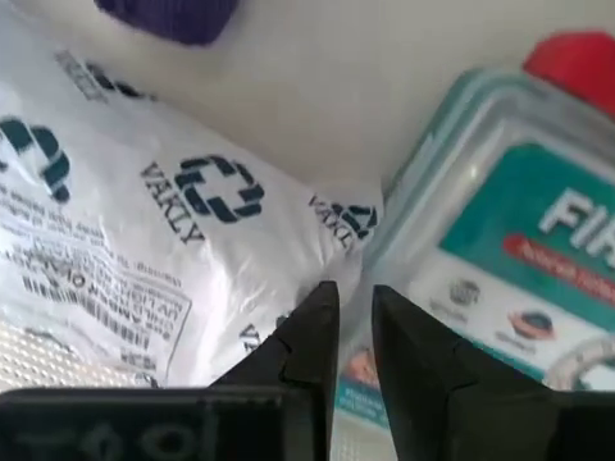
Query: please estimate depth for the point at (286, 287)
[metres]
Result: 0.113 m
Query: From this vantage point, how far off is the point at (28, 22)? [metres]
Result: 0.129 m
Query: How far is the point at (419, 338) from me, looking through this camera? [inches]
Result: 2.9 in
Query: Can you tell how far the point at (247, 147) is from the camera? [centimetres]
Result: 14.4 cm
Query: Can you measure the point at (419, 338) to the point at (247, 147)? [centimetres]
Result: 9.4 cm
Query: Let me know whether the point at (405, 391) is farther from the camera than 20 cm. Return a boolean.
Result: false
